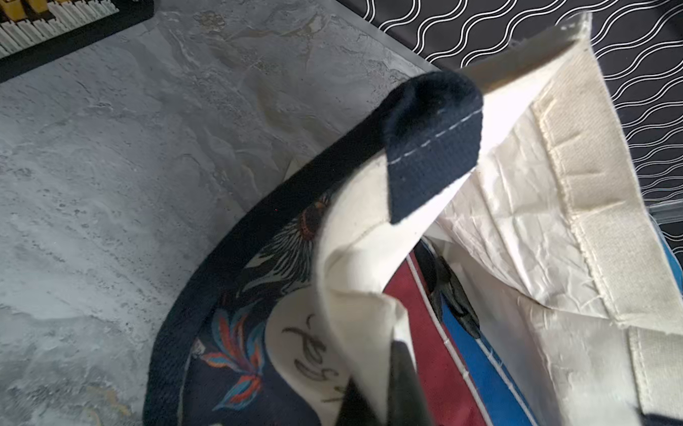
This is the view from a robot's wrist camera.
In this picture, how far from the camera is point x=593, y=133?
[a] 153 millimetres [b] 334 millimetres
[a]
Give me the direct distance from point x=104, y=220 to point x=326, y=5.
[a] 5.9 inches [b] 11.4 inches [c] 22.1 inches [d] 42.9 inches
[b]
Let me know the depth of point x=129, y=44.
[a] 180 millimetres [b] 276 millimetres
[b]
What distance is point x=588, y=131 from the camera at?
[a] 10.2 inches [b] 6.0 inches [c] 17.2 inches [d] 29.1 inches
[b]
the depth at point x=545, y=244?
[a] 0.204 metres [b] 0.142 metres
[a]
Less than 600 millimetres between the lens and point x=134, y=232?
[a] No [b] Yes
[b]
